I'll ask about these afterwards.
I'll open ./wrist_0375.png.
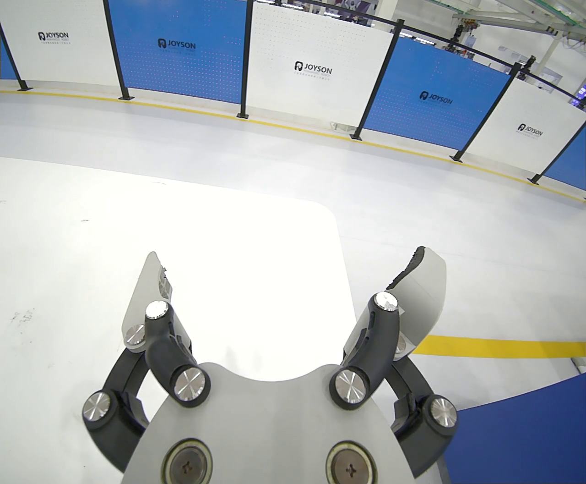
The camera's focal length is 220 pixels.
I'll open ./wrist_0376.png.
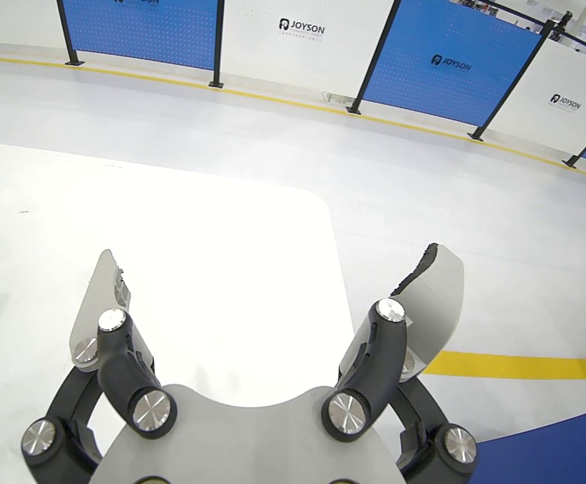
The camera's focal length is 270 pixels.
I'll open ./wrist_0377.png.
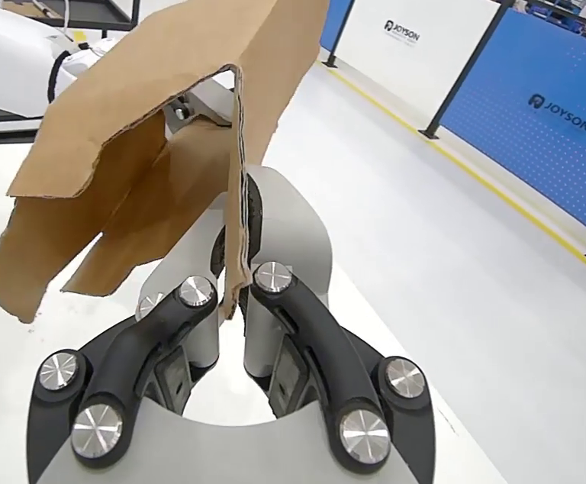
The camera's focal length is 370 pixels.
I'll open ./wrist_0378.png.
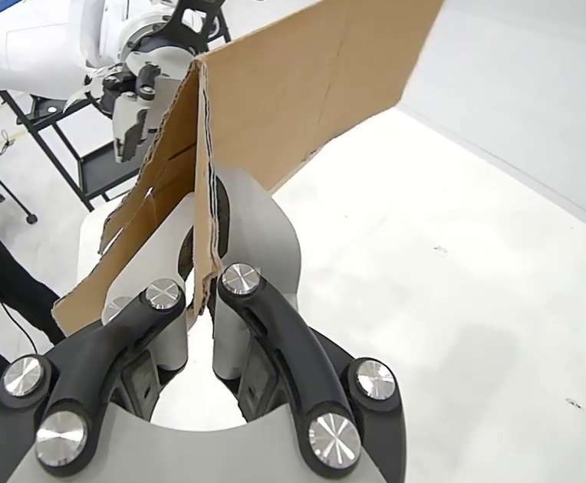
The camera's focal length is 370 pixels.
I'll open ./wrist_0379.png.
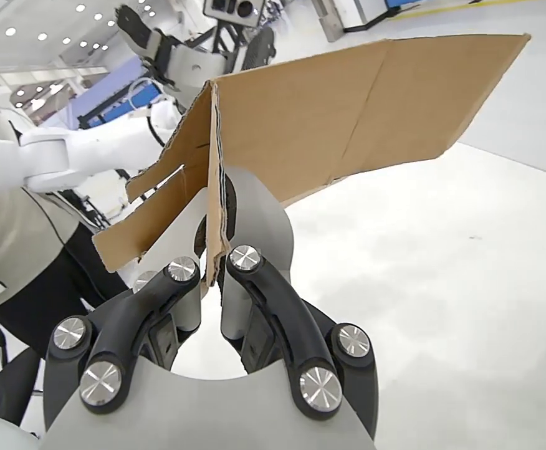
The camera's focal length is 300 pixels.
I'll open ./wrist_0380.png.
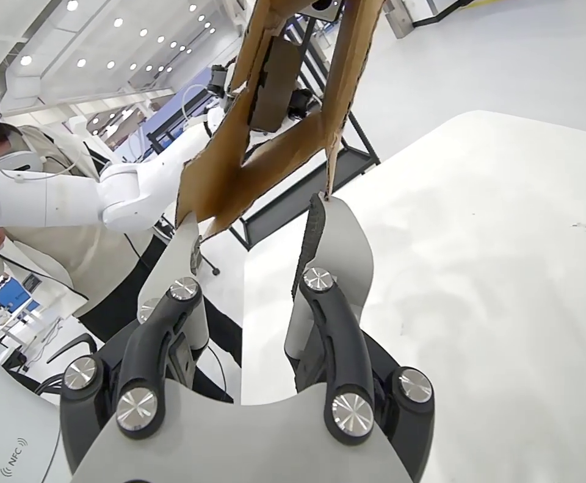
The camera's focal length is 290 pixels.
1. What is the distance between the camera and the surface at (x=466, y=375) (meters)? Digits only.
0.30
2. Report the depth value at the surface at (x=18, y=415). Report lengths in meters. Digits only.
0.29
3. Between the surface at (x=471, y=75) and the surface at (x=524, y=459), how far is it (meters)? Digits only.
2.51
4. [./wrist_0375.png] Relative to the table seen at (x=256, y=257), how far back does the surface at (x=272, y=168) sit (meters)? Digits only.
1.49
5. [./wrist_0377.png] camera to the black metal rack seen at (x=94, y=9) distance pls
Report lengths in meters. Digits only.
1.11
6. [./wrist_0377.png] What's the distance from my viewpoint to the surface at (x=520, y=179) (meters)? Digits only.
2.54
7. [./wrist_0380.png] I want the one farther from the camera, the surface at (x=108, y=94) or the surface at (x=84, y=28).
surface at (x=108, y=94)
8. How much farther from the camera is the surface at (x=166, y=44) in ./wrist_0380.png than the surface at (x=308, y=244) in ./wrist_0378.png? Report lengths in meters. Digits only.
4.43
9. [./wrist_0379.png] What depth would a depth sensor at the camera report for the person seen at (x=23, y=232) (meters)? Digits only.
0.68
